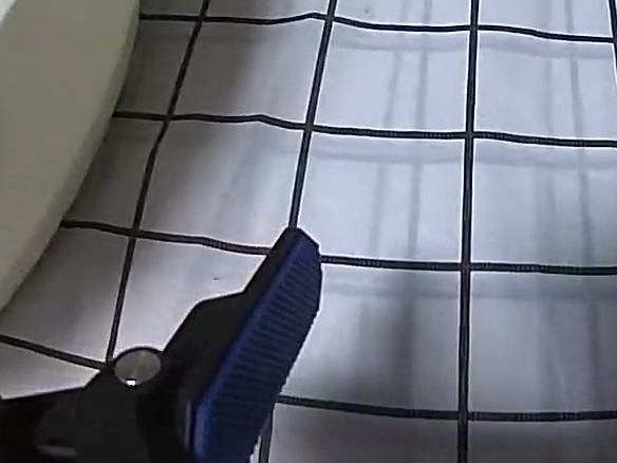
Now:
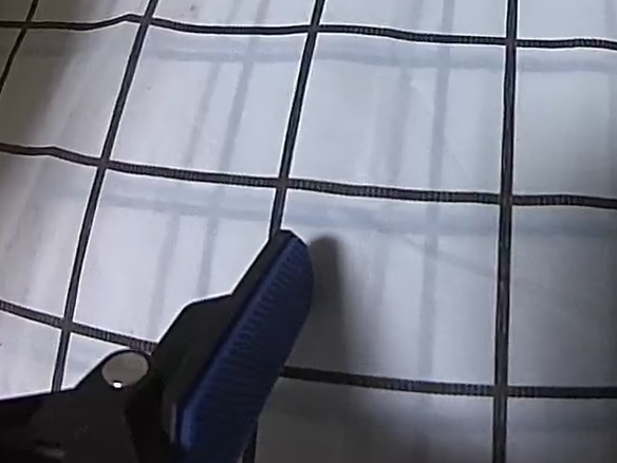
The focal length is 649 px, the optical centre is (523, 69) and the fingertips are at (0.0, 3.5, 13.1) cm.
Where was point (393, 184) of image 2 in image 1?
[552, 137]
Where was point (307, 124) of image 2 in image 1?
[482, 96]
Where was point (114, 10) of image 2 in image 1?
[294, 9]
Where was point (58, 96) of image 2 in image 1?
[254, 76]
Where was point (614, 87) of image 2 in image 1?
out of view
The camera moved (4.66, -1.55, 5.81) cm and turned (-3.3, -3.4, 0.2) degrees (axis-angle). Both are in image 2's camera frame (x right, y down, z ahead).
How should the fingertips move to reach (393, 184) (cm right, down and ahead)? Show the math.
Same point in image 1: (552, 137)
Lens distortion: small
With the camera's turn undone = (552, 137) rotated by (3.3, 3.4, -0.2) degrees = (591, 99)
Shift in x = 591 - 393 = 198 px
Pixels from centre = 591 - 523 = 68 px
Depth = (focal length * move right - pixels from centre * move ahead) / shift = (649 * 4.66 - 68 * 5.81) / 198 = (3024.34 - 395.08) / 198 = 2629.26 / 198 = 13.3 cm
Right of the camera = (x - centre x) * depth / focal length = (393 - 523) * 13.3 / 649 = -2.7 cm
Down from the camera = (y - centre y) * depth / focal length = (184 - 69) * 13.3 / 649 = 2.4 cm
Offset = (right, down, depth) - fingertips = (-2.7, 2.4, 13.3) - (0.0, 3.5, 13.1) = (-2.7, -1.1, 0.2) cm
Is that point where the fingertips would close? maybe
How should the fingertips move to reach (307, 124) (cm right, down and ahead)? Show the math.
Same point in image 1: (482, 96)
Lens distortion: small
With the camera's turn undone = (482, 96) rotated by (3.3, 3.4, -0.2) degrees = (521, 59)
Shift in x = 521 - 307 = 214 px
Pixels from centre = 521 - 523 = -2 px
Depth = (focal length * move right - pixels from centre * move ahead) / shift = (649 * 4.66 - (-2) * 5.81) / 214 = (3024.34 - (-11.62)) / 214 = 3035.96 / 214 = 14.2 cm
Right of the camera ~ -4.9 cm
Down from the camera ~ 1.2 cm
Offset = (right, down, depth) - fingertips = (-4.9, 1.2, 14.2) - (0.0, 3.5, 13.1) = (-4.9, -2.3, 1.1) cm
Is that point where the fingertips would close? no
